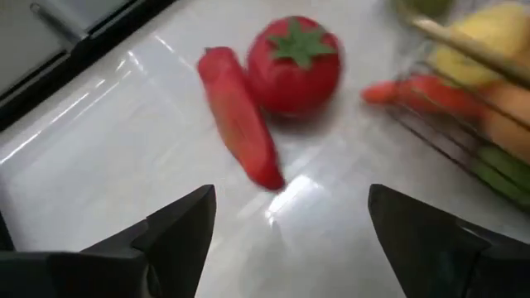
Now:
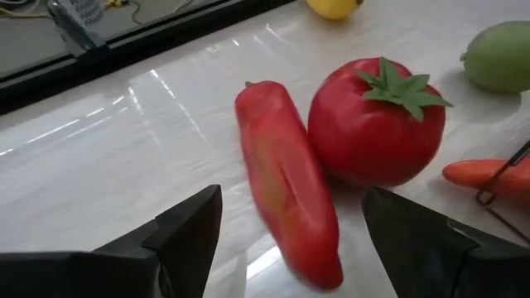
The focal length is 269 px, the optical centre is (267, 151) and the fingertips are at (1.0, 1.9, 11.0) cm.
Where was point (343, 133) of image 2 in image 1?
[266, 84]
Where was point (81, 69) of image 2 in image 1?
[78, 59]
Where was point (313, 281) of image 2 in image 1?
[265, 187]
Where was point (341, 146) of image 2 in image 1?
[267, 93]
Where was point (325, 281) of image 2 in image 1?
[272, 185]
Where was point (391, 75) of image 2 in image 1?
[296, 33]
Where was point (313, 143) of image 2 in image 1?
[253, 92]
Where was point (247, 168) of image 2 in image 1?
[214, 117]
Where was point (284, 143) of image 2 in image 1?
[233, 96]
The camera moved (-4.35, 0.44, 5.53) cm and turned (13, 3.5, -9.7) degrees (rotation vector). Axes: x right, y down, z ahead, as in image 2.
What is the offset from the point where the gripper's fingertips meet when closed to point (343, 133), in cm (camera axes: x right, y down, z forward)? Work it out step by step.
In image 1: (266, 84)
Lens distortion: small
Corrected for the turn = (266, 84) rotated by (-13, -3.5, 9.7) degrees = (256, 145)
Parallax in x = 256 - 343 = -87 px
Pixels from centre = 256 - 267 = -11 px
Depth = (focal length * move right - pixels from centre * move ahead) / parallax = (269 * (-4.35) - (-11) * 5.53) / (-87) = (-1170.15 - (-60.83)) / (-87) = -1109.32 / (-87) = 12.8 cm
Right of the camera = (x - centre x) * depth / focal length = (343 - 267) * 12.8 / 269 = 3.6 cm
Down from the camera = (y - centre y) * depth / focal length = (133 - 151) * 12.8 / 269 = -0.9 cm
Offset = (right, down, depth) - fingertips = (3.6, -0.9, 12.8) - (1.0, 1.9, 11.0) = (2.6, -2.8, 1.8) cm
Between the fingers? no
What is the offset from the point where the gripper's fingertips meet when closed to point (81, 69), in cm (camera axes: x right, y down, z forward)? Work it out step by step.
In image 1: (78, 59)
Lens distortion: small
Corrected for the turn = (78, 59) rotated by (-13, -3.5, 9.7) degrees = (79, 90)
Parallax in y = 90 - 69 = 21 px
Pixels from centre = 90 - 151 = -61 px
Depth = (focal length * move down - pixels from centre * move ahead) / parallax = (269 * 0.44 - (-61) * 5.53) / 21 = (118.36 - (-337.33)) / 21 = 455.69 / 21 = 21.7 cm
Right of the camera ≈ -15.2 cm
Down from the camera ≈ -6.7 cm
Offset = (right, down, depth) - fingertips = (-15.2, -6.7, 21.7) - (1.0, 1.9, 11.0) = (-16.2, -8.6, 10.7) cm
Between the fingers? no
